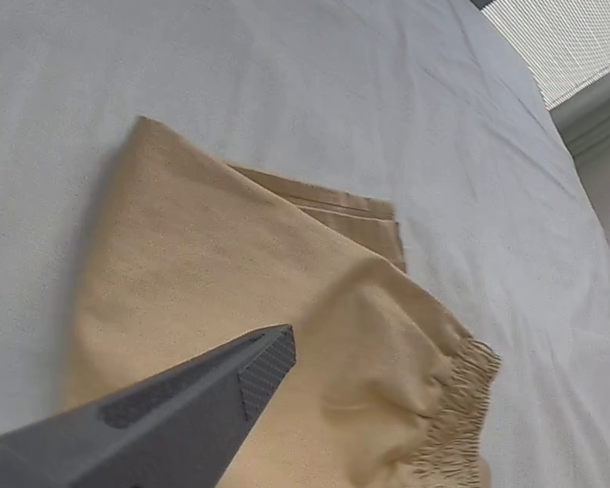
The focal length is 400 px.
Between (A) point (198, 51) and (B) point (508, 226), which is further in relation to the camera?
(B) point (508, 226)

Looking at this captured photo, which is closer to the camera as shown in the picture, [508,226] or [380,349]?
[380,349]

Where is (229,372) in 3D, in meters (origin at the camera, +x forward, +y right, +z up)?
(0.086, -0.016, -0.025)

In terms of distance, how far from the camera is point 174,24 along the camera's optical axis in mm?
279

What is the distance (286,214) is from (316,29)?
0.252 meters

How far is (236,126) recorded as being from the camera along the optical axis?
0.940 ft

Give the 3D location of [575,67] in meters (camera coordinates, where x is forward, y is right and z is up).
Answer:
(1.228, 1.047, 0.682)

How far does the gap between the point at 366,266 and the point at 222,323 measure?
0.301ft

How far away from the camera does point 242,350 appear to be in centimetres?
9.6

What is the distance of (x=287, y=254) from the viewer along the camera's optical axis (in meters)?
0.241

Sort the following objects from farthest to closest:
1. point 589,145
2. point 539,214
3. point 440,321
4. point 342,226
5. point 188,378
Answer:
point 589,145
point 539,214
point 342,226
point 440,321
point 188,378

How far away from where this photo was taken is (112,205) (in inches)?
8.02

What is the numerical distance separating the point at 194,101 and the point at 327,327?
0.168 meters

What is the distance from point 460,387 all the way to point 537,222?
44.7 cm

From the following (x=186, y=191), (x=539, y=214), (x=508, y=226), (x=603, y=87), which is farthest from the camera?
(x=603, y=87)

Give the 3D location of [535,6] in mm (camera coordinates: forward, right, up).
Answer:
(1042, 749, 804)

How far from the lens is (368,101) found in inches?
15.93

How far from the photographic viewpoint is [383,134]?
1.301ft

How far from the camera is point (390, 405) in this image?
0.226 metres

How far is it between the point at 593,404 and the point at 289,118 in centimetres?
48.3

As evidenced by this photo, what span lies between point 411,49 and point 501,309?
1.301 feet

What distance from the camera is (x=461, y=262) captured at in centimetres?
38.2

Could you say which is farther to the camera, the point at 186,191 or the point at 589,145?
the point at 589,145
